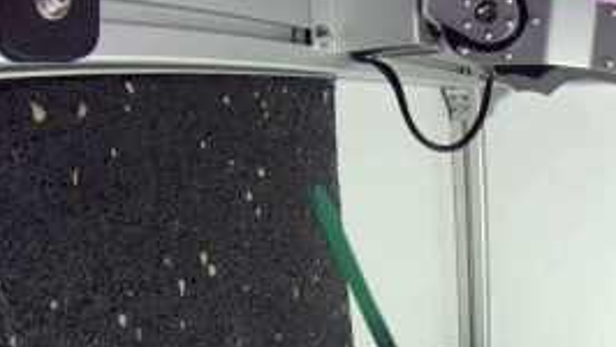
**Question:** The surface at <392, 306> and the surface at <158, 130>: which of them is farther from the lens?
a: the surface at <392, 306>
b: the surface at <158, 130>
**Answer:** a

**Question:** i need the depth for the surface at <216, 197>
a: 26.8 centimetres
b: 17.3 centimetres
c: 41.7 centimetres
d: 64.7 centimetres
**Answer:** a

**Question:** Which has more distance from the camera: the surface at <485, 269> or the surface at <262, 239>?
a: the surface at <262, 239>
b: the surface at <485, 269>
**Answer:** b

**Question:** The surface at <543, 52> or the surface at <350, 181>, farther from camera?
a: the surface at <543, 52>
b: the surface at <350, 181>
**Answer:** b

